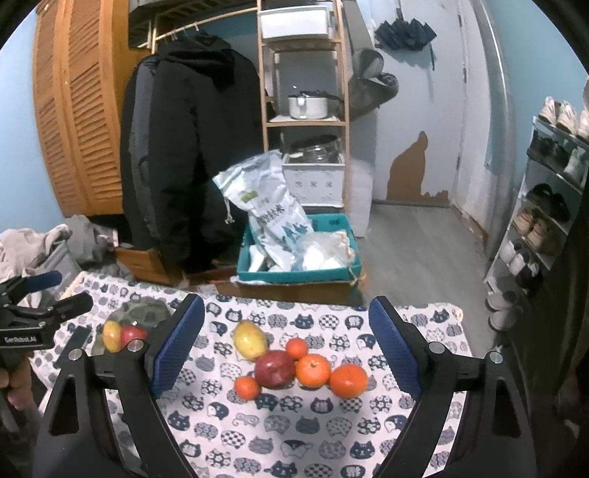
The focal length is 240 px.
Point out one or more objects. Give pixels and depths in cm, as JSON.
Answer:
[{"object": "plate", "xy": [143, 313], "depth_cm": 49.4}]

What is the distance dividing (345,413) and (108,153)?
109.4cm

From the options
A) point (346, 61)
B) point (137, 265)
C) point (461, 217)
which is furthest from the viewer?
point (461, 217)

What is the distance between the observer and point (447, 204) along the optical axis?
161.9 cm

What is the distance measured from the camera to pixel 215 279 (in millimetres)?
970

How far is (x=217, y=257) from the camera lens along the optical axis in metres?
1.06

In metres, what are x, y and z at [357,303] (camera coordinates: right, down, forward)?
(0.274, 0.279, 0.967)

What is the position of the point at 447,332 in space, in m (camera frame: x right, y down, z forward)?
(0.325, 0.198, 0.393)

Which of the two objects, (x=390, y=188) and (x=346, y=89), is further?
(x=390, y=188)

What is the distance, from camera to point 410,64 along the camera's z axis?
1085 mm

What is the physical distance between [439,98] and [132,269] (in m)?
2.19

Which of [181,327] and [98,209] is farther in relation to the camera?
[98,209]

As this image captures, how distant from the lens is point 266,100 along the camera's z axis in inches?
33.39

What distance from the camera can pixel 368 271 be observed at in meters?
1.13

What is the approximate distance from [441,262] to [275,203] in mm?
1007

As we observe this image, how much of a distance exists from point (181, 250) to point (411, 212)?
1533 millimetres

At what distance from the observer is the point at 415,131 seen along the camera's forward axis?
136.4 centimetres

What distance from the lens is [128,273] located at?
3.256ft
